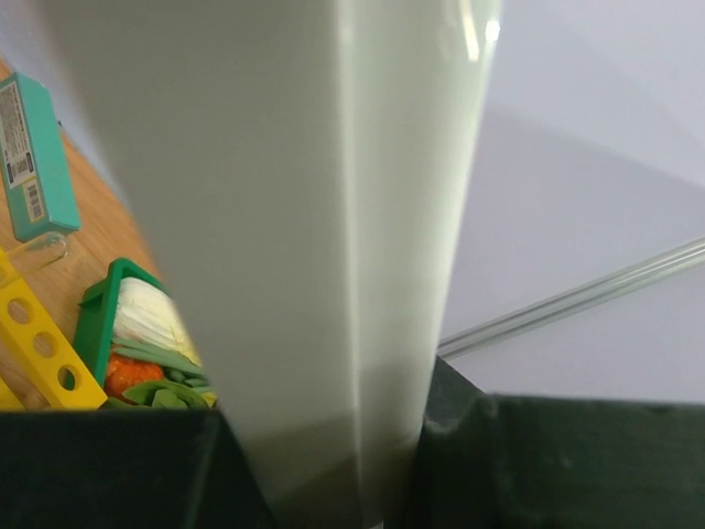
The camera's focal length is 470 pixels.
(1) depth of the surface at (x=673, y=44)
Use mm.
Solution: 607
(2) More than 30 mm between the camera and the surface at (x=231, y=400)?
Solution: yes
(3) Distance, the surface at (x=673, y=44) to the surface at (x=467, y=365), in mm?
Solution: 566
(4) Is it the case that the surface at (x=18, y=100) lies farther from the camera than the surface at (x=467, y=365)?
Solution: no
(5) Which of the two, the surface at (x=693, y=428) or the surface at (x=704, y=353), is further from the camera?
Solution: surface at (x=704, y=353)
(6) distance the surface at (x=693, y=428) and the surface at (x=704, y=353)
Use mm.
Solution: 815
